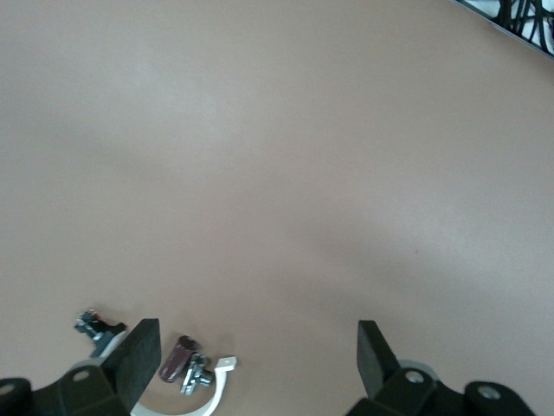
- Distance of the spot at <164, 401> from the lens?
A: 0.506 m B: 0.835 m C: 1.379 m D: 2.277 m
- A
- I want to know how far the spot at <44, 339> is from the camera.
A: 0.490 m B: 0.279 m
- A
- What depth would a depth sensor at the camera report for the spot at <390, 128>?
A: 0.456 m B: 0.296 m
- A
